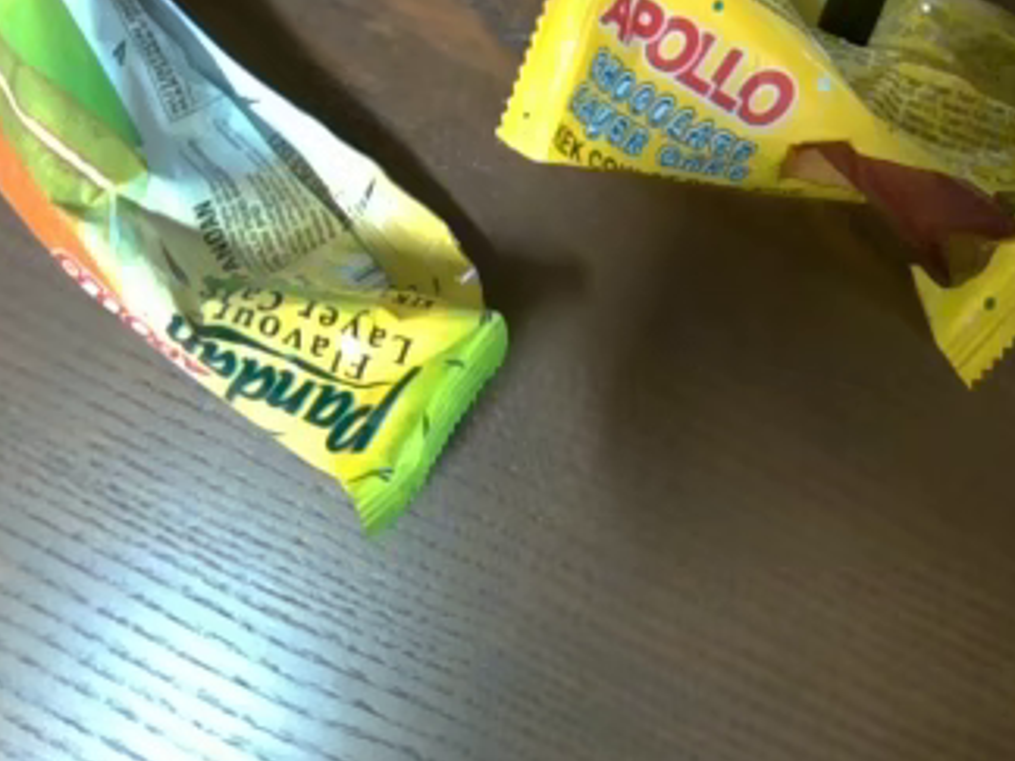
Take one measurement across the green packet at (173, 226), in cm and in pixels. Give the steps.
Actual size ≈ 4.8 cm
Edges: (107, 305), (281, 100)
Size in the image = √((281 − 107)² + (305 − 100)²) = 269 px
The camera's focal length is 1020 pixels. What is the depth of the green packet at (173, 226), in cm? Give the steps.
Depth = focal length × actual size / size in the image = 1020 × 4.8 / 269 = 18.2 cm
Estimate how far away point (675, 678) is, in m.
0.213
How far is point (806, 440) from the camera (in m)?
0.204
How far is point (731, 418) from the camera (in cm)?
20.3
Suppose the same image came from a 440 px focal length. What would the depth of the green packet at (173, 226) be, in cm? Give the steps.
Depth = focal length × actual size / size in the image = 440 × 4.8 / 269 = 7.9 cm
